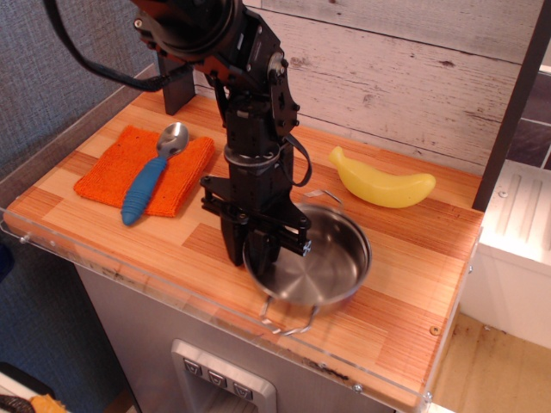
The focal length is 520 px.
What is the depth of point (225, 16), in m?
0.247
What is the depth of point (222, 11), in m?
0.246
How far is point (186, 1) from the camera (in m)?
0.226
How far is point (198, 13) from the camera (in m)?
0.237
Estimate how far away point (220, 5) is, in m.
0.247
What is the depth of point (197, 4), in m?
0.234
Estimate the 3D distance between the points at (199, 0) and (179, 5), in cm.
1.6
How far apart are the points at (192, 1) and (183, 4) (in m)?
0.007
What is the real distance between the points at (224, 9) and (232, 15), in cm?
0.6
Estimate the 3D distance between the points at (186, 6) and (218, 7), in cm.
2.4
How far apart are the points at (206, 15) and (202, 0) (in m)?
0.007
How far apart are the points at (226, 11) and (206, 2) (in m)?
0.011
